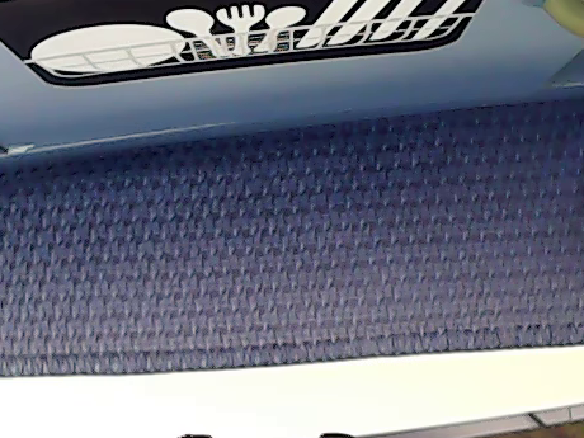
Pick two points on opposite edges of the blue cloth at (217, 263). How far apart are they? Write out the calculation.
Real size ≈ 8.7 cm
Edges: (209, 139), (224, 367)
Size in pixels = √((224 − 209)² + (367 − 139)²) = 228 px
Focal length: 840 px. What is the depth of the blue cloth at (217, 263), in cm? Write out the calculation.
Depth = focal length × real size / size in pixels = 840 × 8.7 / 228 = 32.1 cm
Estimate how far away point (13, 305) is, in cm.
32.0
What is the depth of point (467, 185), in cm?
30.8
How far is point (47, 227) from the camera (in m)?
0.32
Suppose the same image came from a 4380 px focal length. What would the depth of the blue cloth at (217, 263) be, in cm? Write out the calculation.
Depth = focal length × real size / size in pixels = 4380 × 8.7 / 228 = 167.1 cm
